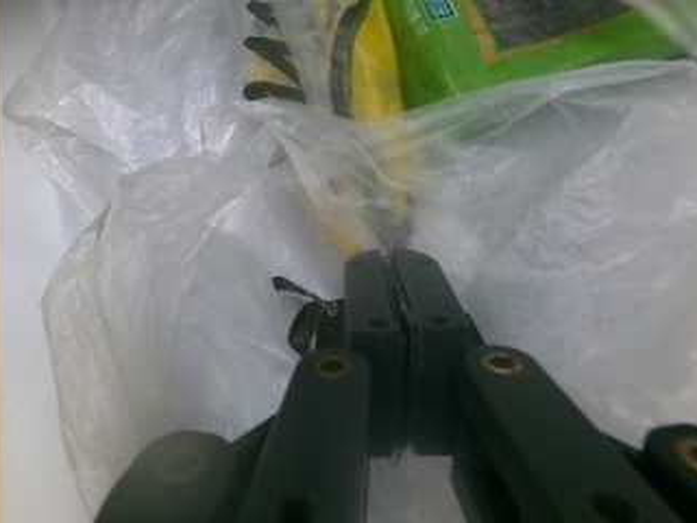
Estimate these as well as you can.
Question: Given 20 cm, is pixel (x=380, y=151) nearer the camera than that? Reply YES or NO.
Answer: YES

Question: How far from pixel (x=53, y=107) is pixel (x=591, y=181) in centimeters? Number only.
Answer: 17.9

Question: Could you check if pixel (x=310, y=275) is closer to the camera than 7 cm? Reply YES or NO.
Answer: NO

